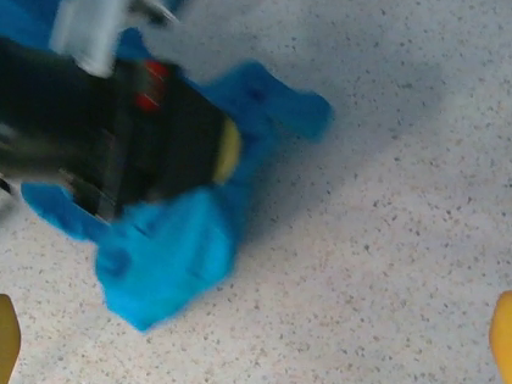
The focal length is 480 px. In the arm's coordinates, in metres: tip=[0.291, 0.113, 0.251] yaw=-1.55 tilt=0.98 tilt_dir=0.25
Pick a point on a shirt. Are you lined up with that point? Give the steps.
Shirt: pixel (171, 251)
Going straight down, the gripper lands at: (377, 367)
Gap right in the image ≈ -0.114 m
Gap up in the image ≈ 0.067 m
Image right, in the arm's axes = (cos(yaw), sin(yaw)) = (cos(-1.55), sin(-1.55)) = (0.021, -1.000)
Image up, in the arm's axes = (-sin(yaw), cos(yaw)) = (1.000, 0.021)
Move = gap right · image right + gap up · image up = -0.114 · (0.021, -1.000) + 0.067 · (1.000, 0.021) = (0.065, 0.115) m
New position = tip + move = (0.291, 0.113) + (0.065, 0.115) = (0.356, 0.228) m
Distance to move = √(0.065² + 0.115²) = 0.132 m
Lined up (within 0.02 m)? 0.132 ≥ 0.02, so no
